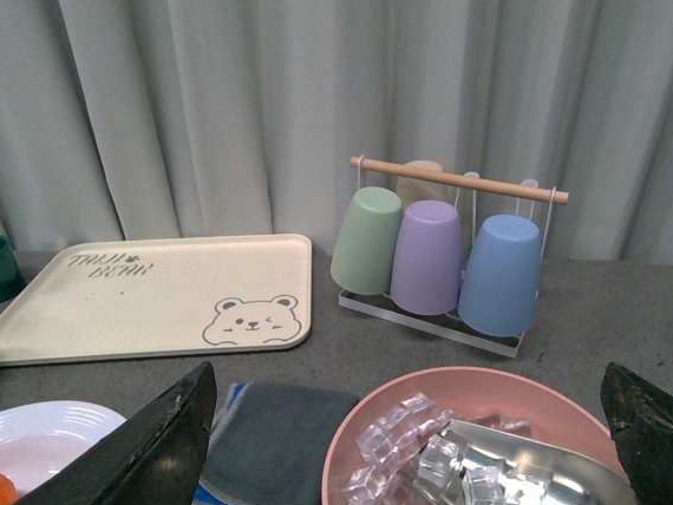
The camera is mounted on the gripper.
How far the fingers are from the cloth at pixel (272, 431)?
About 35.9 centimetres from the cloth.

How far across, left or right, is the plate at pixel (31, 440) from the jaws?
Just about 29.7 centimetres left.

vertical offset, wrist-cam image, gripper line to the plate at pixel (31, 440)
Offset is 26.5 centimetres down.

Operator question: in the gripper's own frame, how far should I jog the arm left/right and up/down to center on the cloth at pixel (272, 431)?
The gripper should go 8.9 centimetres left and 27.1 centimetres down.

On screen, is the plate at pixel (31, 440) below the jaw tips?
Yes.

